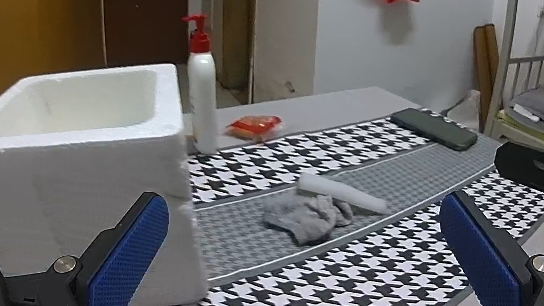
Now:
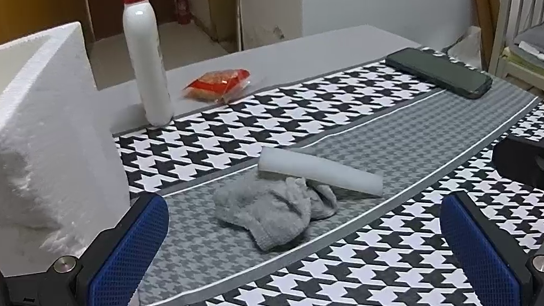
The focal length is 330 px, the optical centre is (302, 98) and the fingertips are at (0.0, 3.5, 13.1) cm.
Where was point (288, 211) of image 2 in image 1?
[318, 218]
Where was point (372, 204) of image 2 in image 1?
[378, 219]
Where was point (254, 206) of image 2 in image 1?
[293, 213]
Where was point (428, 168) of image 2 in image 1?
[420, 198]
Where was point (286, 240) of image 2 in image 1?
[318, 236]
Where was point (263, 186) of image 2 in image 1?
[300, 200]
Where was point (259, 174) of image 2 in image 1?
[298, 191]
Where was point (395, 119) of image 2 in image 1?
[396, 163]
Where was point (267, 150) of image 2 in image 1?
[302, 177]
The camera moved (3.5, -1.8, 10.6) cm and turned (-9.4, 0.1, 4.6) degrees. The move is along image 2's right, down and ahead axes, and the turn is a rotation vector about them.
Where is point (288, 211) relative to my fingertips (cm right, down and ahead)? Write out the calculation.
Same point in image 1: (318, 218)
Lens distortion: small
With the camera's turn undone = (318, 218) rotated by (9.4, -0.1, -4.6) degrees = (324, 158)
Disparity in y = 158 - 211 = -53 px
Pixels from centre = 158 - 98 = 60 px
Depth = (focal length * move down - pixels from centre * move ahead) / disparity = (330 * (-1.8) - 60 * 10.6) / (-53) = (-594 - 636) / (-53) = -1230 / (-53) = 23.2 cm
Right of the camera ~ -1.1 cm
Down from the camera ~ 8.3 cm
Offset = (right, down, depth) - fingertips = (-1.1, 8.3, 23.2) - (0.0, 3.5, 13.1) = (-1.1, 4.8, 10.1) cm
Between the fingers? no
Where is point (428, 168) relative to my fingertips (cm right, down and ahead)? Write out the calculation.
Same point in image 1: (420, 198)
Lens distortion: too large to triangulate
Depth by eye ~ 29.7 cm
Right of the camera ~ 12.1 cm
Down from the camera ~ 6.8 cm
Offset = (right, down, depth) - fingertips = (12.1, 6.8, 29.7) - (0.0, 3.5, 13.1) = (12.1, 3.3, 16.6) cm
Between the fingers? no
